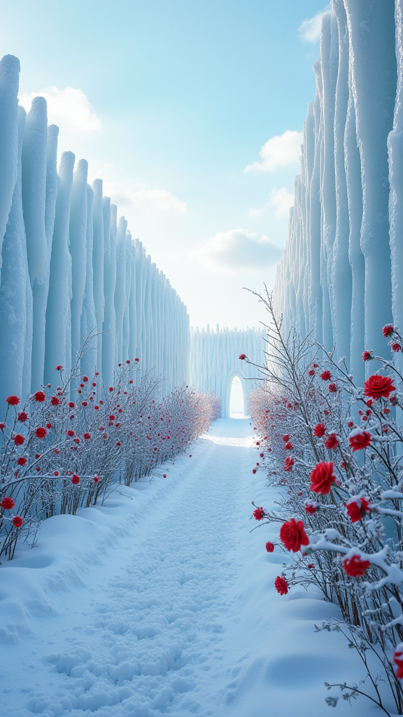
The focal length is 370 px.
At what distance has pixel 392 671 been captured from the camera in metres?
1.30

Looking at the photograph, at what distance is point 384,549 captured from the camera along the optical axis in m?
0.91

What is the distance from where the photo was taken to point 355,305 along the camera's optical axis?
11.4 feet

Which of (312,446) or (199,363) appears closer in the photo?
(312,446)

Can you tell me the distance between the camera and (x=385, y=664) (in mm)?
1441

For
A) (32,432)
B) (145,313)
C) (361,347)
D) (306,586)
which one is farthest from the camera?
(145,313)

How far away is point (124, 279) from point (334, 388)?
6144 millimetres

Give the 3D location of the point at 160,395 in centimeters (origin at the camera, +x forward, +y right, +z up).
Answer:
(1105, -123, -111)

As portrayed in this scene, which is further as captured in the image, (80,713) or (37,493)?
(37,493)

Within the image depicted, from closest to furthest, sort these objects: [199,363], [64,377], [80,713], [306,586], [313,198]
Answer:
[80,713] → [306,586] → [64,377] → [313,198] → [199,363]

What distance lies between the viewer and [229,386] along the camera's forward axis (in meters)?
25.2

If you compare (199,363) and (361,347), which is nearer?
(361,347)

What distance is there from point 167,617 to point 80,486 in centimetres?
170

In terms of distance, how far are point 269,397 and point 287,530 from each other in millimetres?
7704

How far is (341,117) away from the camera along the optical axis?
410 centimetres

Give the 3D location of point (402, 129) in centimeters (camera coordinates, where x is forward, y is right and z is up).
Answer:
(230, 126, 144)

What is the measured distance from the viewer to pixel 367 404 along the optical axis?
1353mm

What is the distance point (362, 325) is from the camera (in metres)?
3.43

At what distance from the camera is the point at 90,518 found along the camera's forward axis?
144 inches

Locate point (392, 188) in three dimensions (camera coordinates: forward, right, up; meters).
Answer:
(2.39, 1.24, 1.11)

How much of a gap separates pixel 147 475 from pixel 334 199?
5.08m

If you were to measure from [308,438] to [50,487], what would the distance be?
259 centimetres

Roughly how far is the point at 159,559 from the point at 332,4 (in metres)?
6.11
